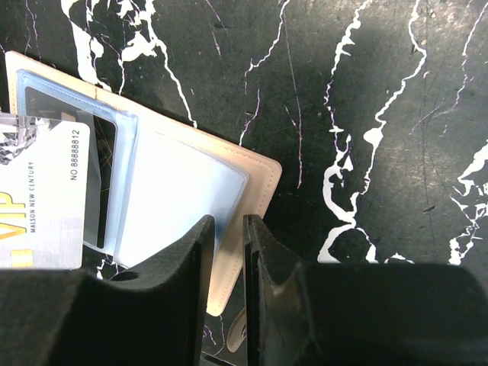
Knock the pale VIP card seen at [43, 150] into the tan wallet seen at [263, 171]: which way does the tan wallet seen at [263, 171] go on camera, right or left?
right
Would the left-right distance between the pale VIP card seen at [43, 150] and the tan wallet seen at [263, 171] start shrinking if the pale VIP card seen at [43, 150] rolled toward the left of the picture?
no
